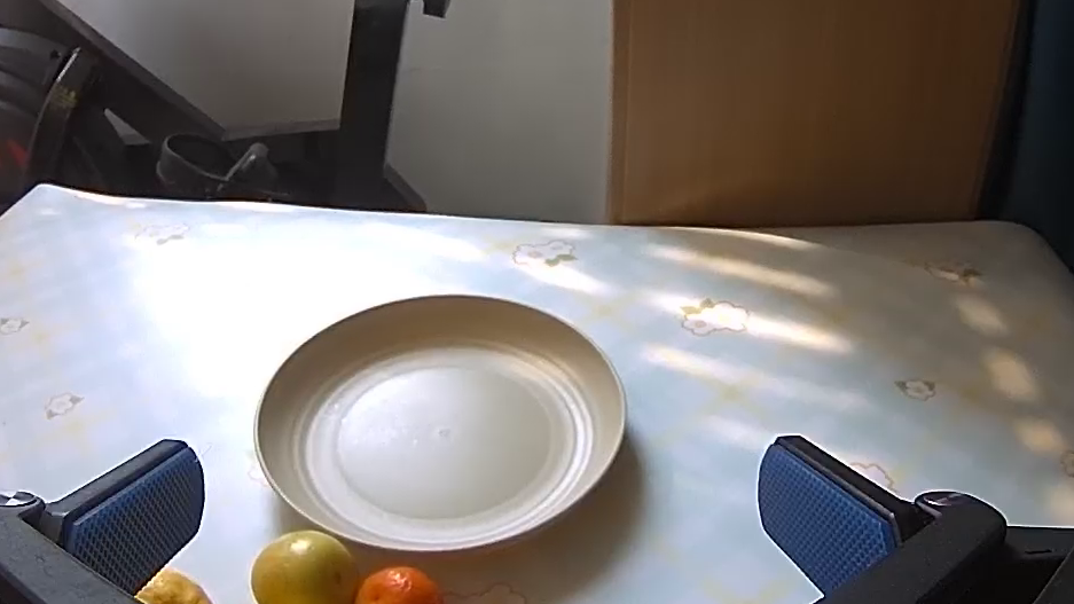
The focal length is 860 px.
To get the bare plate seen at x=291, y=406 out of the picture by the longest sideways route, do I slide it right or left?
right
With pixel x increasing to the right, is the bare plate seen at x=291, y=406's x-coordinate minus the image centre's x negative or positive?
negative
